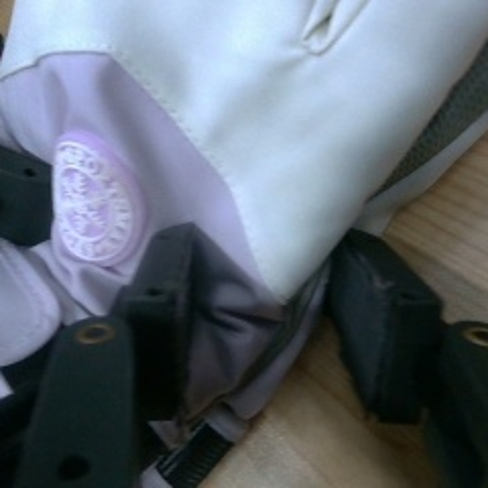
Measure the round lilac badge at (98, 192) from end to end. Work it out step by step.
Physical span ≈ 2.5 cm
Edge pixels: (98, 139), (98, 263)
Apparent span = 263 - 139 = 124 px
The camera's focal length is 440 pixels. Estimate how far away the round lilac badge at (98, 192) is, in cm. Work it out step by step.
Depth = focal length · physical span / apparent span = 440 · 2.5 / 124 = 8.9 cm
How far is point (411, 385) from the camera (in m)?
0.073
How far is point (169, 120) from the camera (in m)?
0.083
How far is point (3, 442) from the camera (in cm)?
5.8
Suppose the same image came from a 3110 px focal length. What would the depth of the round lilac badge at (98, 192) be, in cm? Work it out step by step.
Depth = focal length · physical span / apparent span = 3110 · 2.5 / 124 = 62.7 cm
